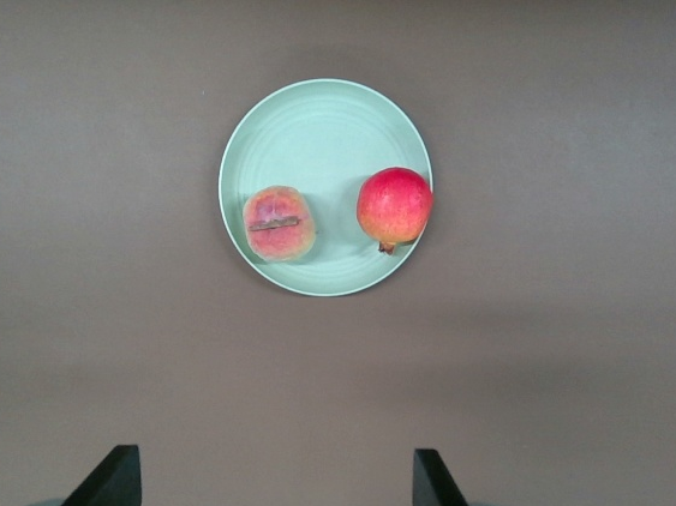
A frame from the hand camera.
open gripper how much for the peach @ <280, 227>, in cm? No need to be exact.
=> 6 cm
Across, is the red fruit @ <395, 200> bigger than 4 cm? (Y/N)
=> Y
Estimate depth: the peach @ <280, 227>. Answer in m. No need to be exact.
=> 0.44 m
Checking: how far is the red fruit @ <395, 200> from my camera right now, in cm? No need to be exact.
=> 45 cm
